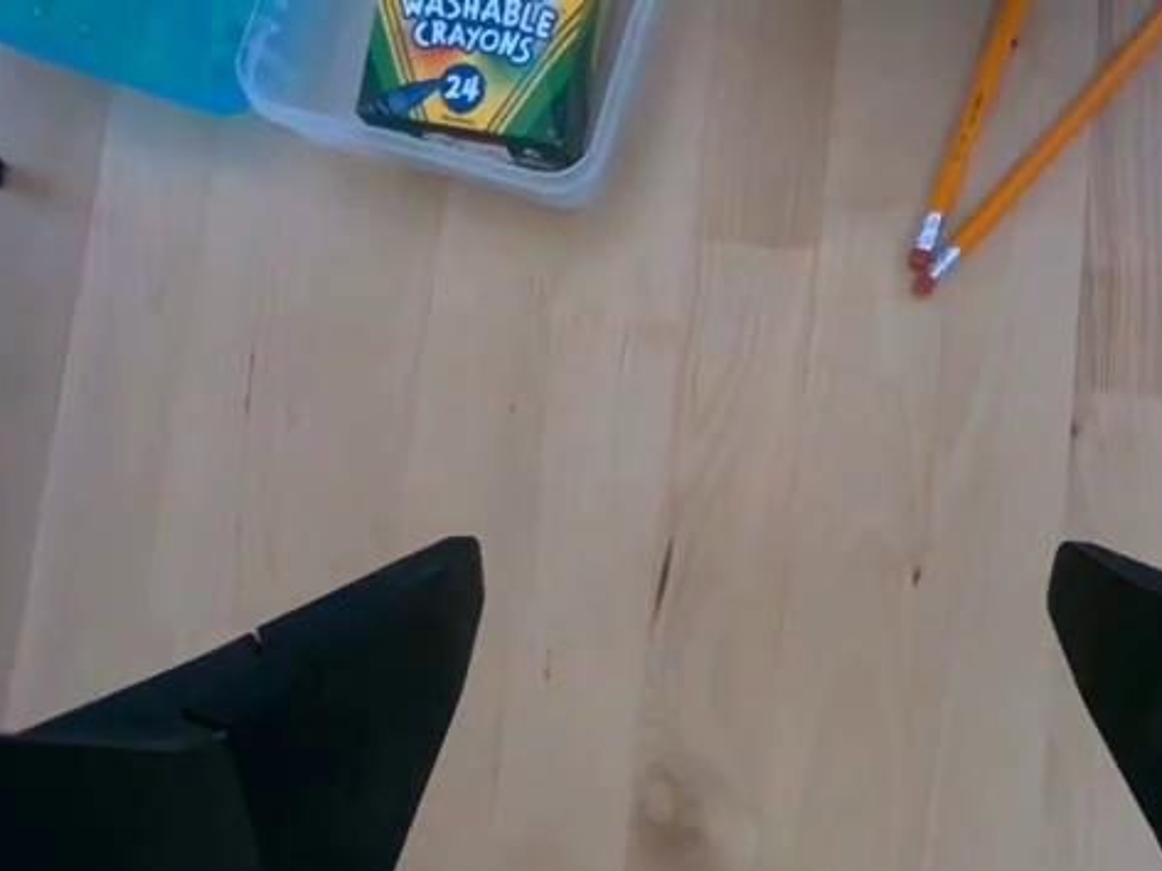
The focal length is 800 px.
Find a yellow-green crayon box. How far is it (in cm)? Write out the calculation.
Position in the image: (478, 62)
Opposite edges: (367, 68), (591, 86)
Size in pixels = √((591 − 367)² + (86 − 68)²) = 225 px
Actual size ≈ 7.5 cm
Depth = focal length × actual size / size in pixels = 800 × 7.5 / 225 = 26.7 cm
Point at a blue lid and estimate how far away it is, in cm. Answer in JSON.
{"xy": [151, 45], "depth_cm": 27.8}
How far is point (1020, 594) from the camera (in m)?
0.272
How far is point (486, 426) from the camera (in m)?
0.290
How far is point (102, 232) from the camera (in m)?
0.306
